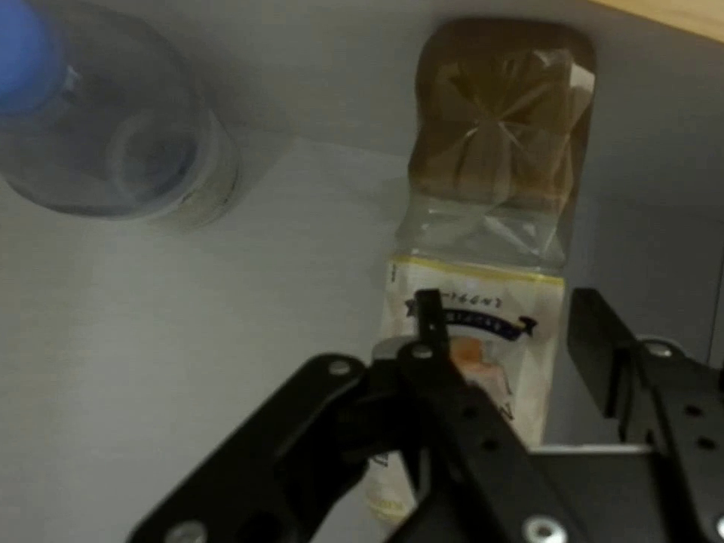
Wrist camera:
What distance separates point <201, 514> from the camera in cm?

8.2 centimetres

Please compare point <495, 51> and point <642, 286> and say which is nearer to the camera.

Point <495, 51>

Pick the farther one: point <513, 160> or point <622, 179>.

Point <622, 179>

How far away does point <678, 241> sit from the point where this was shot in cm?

46.6 centimetres

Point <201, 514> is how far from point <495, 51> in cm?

14.9 centimetres

